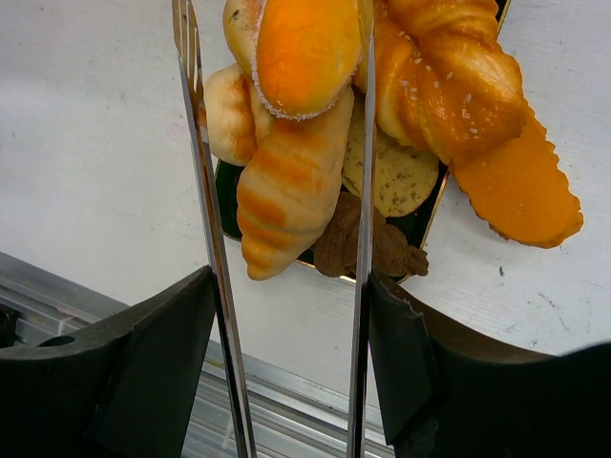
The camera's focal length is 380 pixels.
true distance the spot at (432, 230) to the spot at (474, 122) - 116 mm.
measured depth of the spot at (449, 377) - 63 mm.
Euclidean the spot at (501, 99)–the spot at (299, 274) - 209 mm.
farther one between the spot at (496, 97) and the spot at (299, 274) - The spot at (299, 274).
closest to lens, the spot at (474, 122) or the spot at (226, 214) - The spot at (474, 122).
